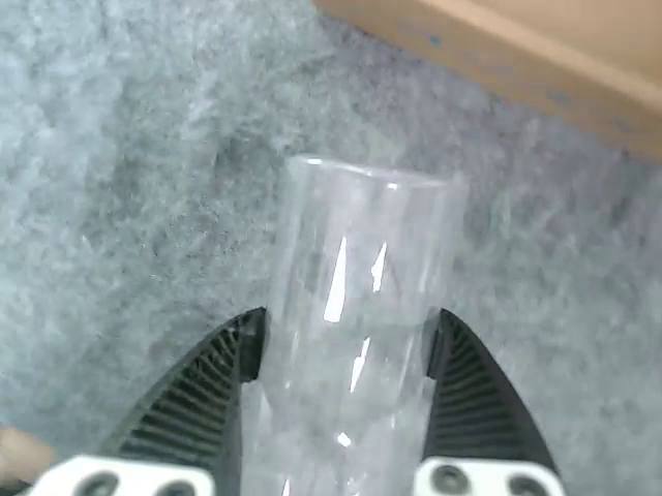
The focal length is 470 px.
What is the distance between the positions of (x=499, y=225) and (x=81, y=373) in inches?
7.31

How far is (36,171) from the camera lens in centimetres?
19.2

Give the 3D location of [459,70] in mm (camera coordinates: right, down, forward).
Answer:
(44, -66, 173)

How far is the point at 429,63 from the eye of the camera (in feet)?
0.594

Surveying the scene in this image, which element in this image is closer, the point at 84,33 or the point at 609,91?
the point at 609,91

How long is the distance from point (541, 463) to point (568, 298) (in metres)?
0.126

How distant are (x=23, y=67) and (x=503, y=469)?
0.220 meters

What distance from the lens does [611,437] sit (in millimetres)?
194

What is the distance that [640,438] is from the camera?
19.4cm

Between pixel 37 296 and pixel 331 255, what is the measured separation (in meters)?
0.144

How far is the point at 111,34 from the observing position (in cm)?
18.6

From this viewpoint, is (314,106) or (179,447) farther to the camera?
(314,106)

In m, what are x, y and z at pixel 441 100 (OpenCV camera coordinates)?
(0.039, -0.058, 0.184)

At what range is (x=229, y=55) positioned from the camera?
185mm

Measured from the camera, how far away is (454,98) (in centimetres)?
18.4

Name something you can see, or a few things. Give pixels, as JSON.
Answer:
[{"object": "clear bottle", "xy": [358, 259]}]

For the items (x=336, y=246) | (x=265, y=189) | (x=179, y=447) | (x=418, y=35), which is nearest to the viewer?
(x=179, y=447)

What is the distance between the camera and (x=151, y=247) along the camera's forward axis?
19.3cm
